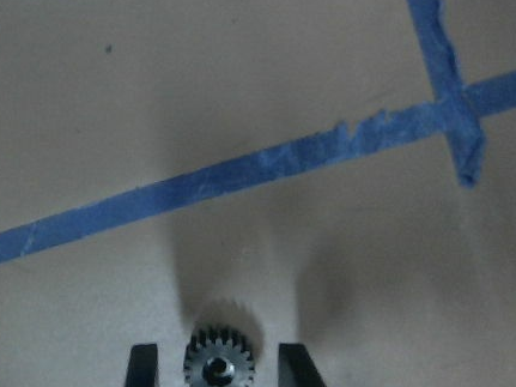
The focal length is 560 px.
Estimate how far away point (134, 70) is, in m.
0.179
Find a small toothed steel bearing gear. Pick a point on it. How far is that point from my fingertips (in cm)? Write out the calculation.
Where the fingertips would meet: at (217, 378), depth ≈ 16.0 cm
Small toothed steel bearing gear: at (219, 368), depth ≈ 17.5 cm
Forward = object depth - fingertip depth = 17.5 - 16.0 = 1.5 cm
Right of the fingertips ≈ 0.2 cm
Down from the fingertips ≈ 0.2 cm
Distance = √(forward² + right² + down²) = √(1.5² + 0.2² + 0.2²) = 1.5 cm
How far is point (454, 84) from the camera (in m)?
0.159
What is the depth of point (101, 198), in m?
0.184
